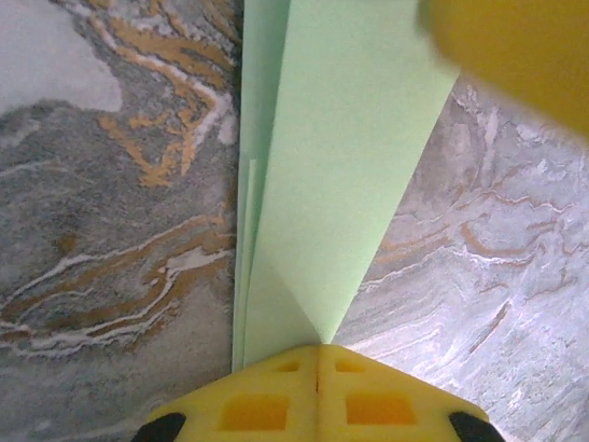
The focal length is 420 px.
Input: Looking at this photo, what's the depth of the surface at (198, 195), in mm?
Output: Roughly 68 millimeters from the viewpoint.
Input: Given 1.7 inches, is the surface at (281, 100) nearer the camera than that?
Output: No
